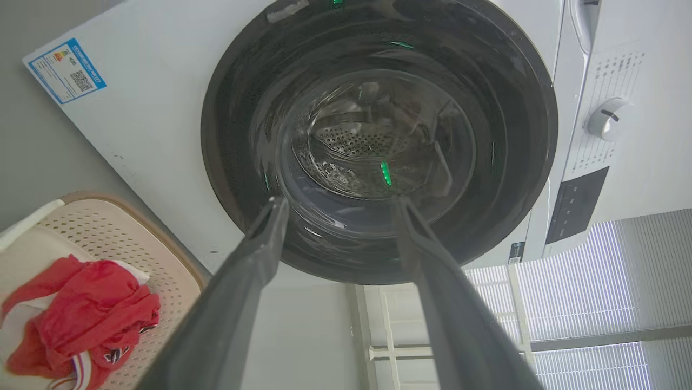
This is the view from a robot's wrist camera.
Prompt: Is the basket seen at (161, 254) more than 10 inches from where the picture was taken? Return a boolean.
Response: true

Prompt: Is the spot at (412, 182) more than 30 inches from where the picture was taken? Return a boolean.
Response: false

Prompt: Is the spot at (304, 240) more than 8 inches from where the picture was taken? Return a boolean.
Response: true

Prompt: Is the spot at (459, 116) more than 10 inches from where the picture was taken? Return a boolean.
Response: true

Prompt: Is the spot at (401, 37) more than 17 inches from where the picture was taken? Return a boolean.
Response: false

Prompt: Is the spot at (443, 328) more than 1 inch from where the picture was taken? Return a boolean.
Response: true

Prompt: Range to the spot at (330, 20) in inches? Number only.
Response: 11.0

